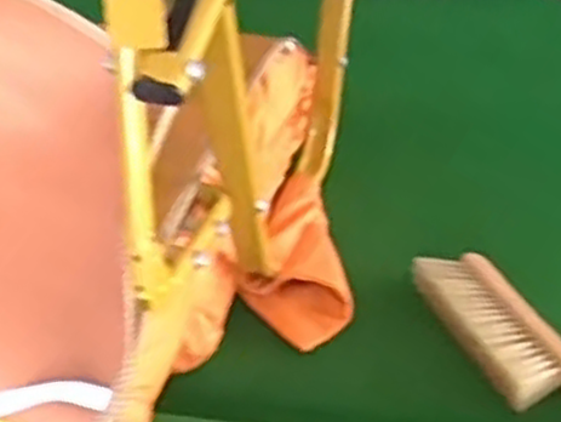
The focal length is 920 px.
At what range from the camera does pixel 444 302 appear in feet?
3.358

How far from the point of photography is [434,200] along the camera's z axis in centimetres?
145.3

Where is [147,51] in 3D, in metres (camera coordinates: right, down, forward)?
(-0.091, -0.109, 0.637)

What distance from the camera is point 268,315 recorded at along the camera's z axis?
3.397ft

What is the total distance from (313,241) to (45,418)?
48.6cm

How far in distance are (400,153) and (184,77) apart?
86.7 centimetres

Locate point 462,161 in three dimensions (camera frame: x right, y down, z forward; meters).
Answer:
(0.292, -0.079, 1.469)

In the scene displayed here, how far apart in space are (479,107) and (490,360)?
2.114 ft

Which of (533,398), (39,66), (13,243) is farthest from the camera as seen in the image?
(533,398)

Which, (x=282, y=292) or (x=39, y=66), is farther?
(x=282, y=292)

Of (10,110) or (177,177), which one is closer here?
(10,110)

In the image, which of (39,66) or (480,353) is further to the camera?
(480,353)

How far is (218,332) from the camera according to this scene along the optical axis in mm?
975

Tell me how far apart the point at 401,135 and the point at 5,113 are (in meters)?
0.772

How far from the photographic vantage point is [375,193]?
1.436 metres

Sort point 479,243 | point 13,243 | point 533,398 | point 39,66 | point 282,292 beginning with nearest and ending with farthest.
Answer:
1. point 13,243
2. point 39,66
3. point 533,398
4. point 282,292
5. point 479,243

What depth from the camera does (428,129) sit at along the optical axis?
147.6 cm

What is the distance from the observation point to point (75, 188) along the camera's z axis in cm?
86.4

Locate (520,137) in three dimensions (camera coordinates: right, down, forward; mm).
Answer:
(389, -119, 1480)

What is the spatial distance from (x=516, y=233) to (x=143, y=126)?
0.950m

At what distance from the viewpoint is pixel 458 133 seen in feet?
4.847

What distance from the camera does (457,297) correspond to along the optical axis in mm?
1022

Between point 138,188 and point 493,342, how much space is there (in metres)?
0.464
